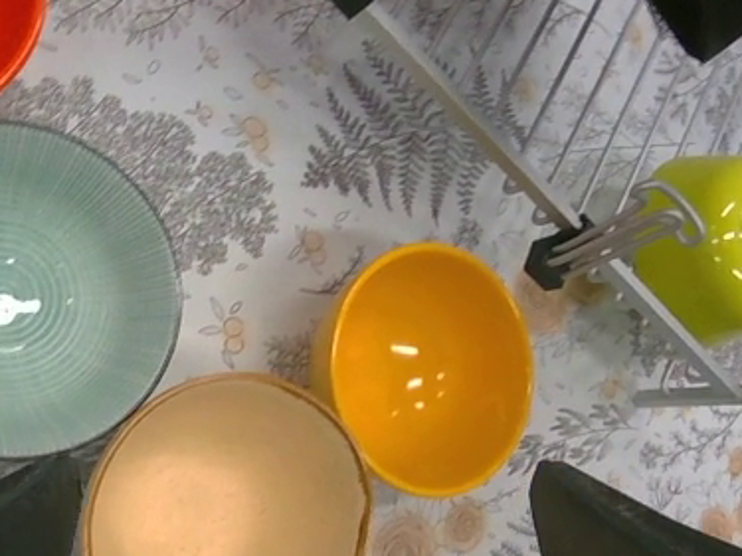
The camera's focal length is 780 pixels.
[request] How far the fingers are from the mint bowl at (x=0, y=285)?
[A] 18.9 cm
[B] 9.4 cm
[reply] [A]
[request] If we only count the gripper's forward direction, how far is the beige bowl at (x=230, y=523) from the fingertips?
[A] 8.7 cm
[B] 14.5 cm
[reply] [A]
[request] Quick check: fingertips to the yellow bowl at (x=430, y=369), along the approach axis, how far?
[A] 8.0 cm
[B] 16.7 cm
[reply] [B]
